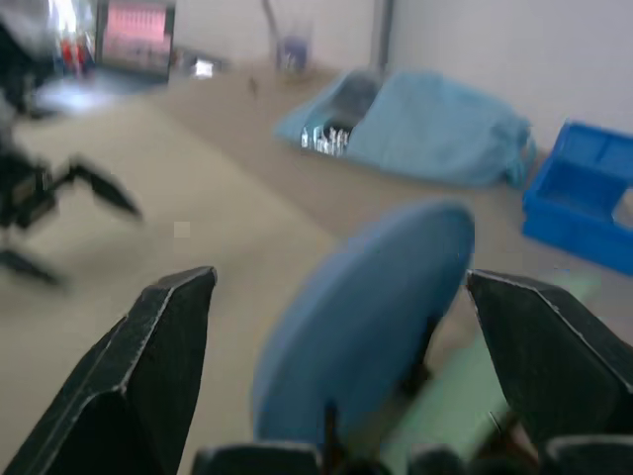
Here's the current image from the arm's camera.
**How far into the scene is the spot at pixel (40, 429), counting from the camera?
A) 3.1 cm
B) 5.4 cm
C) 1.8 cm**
B)

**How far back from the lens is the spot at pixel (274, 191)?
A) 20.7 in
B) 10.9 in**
A)

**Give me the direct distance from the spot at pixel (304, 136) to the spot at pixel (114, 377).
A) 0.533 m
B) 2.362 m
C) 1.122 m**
A)

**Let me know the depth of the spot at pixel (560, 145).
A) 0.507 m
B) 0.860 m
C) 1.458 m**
A)

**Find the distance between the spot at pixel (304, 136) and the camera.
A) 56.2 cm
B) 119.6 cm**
A)

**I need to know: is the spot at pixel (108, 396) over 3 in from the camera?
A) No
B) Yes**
A)

